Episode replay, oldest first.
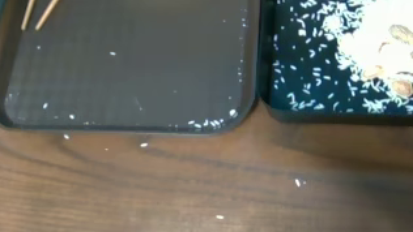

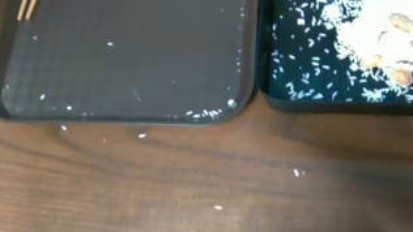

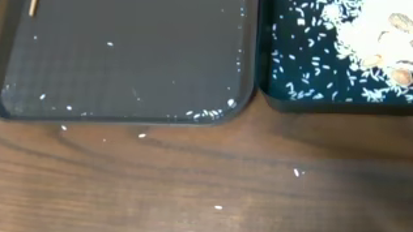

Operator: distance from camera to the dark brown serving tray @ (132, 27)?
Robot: Close to 0.464 m.
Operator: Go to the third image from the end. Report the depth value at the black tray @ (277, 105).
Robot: I'd estimate 0.409 m.
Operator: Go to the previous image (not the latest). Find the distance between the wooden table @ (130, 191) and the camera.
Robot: Somewhere near 0.396 m.
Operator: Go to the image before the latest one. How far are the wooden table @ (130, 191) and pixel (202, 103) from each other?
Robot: About 0.109 m apart.
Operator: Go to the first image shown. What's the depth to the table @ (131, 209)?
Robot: I'd say 0.393 m.
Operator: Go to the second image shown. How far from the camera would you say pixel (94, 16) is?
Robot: About 0.480 m from the camera.
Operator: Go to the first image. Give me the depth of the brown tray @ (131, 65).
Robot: 0.455 m.
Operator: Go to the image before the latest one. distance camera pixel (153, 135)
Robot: Looks like 0.413 m.
